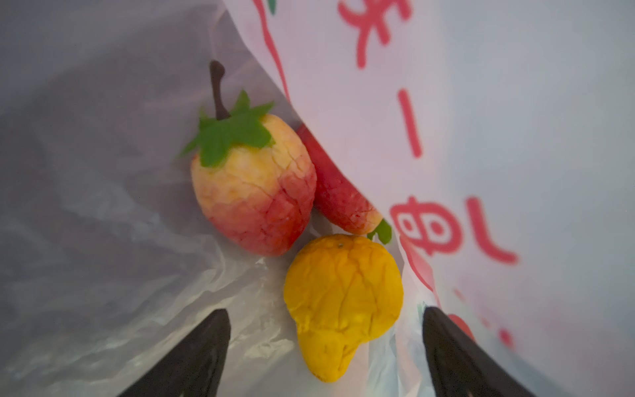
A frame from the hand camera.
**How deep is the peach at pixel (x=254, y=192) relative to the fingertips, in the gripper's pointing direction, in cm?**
2.0 cm.

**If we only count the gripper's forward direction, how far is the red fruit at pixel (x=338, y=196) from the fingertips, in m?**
0.047 m.

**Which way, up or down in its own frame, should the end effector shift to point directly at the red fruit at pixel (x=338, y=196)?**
Up.

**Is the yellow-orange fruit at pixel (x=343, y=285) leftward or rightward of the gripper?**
Right.

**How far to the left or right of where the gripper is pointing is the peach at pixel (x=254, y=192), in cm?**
Left by 2.6 cm.

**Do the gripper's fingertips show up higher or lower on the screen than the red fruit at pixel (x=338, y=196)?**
Lower.

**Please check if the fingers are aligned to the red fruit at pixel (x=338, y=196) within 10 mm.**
No.

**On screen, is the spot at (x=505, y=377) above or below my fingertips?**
Below.

